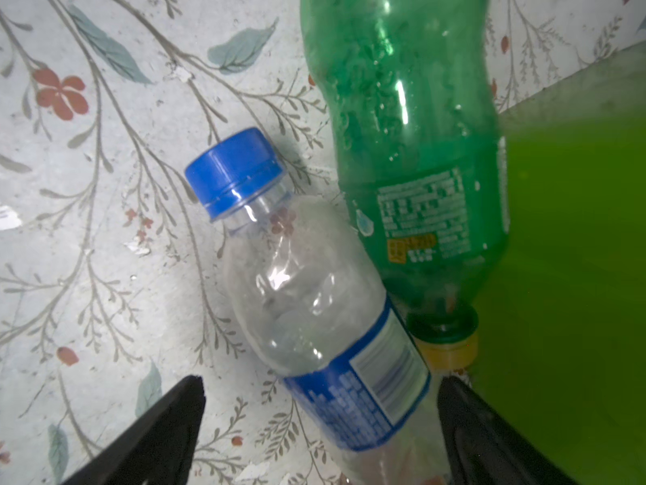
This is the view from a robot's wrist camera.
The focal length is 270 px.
camera to the green bottle at (406,146) distance pls
No need to be exact.

82 millimetres

What's farther from the viewpoint: the surface at (556,287) or the blue cap at (234,168)?

the surface at (556,287)

the depth at the surface at (359,62)? No need to be exact.

80 millimetres

How far away from the viewer does the surface at (619,159) sit? No need to be exact.

79 millimetres

Depth estimate for the surface at (474,466), please. No need to be exact.

82 millimetres

